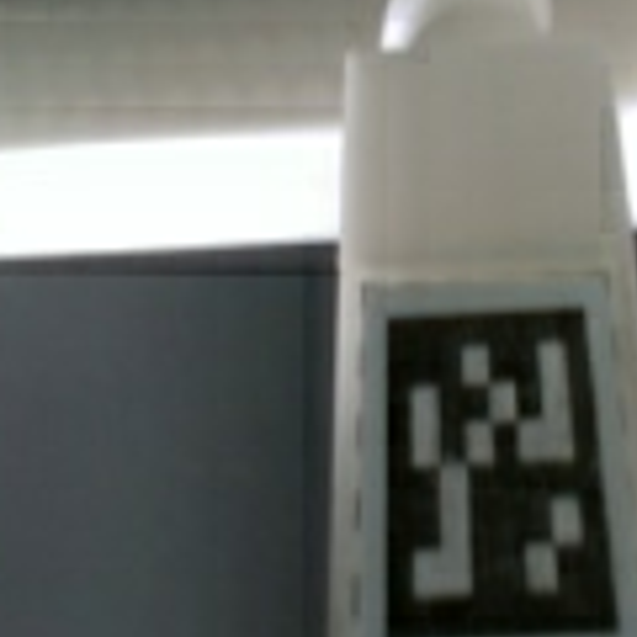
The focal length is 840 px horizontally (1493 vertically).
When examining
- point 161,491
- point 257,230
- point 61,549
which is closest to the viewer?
point 257,230

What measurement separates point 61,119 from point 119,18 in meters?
0.02

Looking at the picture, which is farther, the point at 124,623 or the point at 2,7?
the point at 124,623

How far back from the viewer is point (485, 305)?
3.12 inches

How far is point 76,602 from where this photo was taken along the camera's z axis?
380mm

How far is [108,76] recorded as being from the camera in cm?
19.1

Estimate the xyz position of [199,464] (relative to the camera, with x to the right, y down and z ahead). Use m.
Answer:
(-0.042, 0.029, 0.308)

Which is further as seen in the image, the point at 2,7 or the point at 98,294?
the point at 98,294

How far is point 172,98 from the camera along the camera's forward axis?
0.18 metres

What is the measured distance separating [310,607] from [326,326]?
0.374 ft

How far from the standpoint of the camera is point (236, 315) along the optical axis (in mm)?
261

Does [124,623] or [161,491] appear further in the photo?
[124,623]

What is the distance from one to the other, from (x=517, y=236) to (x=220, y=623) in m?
0.30

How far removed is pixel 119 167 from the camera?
18.6cm

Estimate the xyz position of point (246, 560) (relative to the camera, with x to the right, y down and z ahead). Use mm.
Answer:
(-28, 53, 337)

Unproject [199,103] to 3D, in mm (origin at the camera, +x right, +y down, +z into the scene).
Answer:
(-25, -25, 182)

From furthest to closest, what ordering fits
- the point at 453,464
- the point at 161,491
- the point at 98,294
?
the point at 161,491, the point at 98,294, the point at 453,464

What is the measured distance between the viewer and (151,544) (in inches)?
13.52

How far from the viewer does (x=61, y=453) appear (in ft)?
1.05

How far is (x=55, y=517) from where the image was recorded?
0.34m

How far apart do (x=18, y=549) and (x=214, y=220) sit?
21.0 centimetres

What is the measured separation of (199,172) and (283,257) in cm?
6.4

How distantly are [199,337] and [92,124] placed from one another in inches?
3.45
